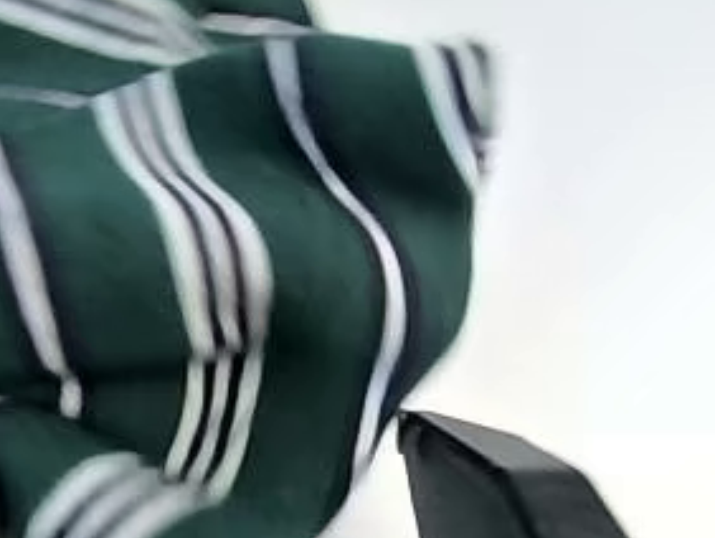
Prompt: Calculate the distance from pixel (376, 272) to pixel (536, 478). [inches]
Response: Approximately 1.4 inches.

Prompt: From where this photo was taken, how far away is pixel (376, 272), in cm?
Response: Approximately 9.9 centimeters.

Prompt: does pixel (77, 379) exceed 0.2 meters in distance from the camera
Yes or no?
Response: No.

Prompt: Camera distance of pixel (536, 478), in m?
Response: Approximately 0.075 meters.

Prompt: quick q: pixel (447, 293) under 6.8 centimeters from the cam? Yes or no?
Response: No.

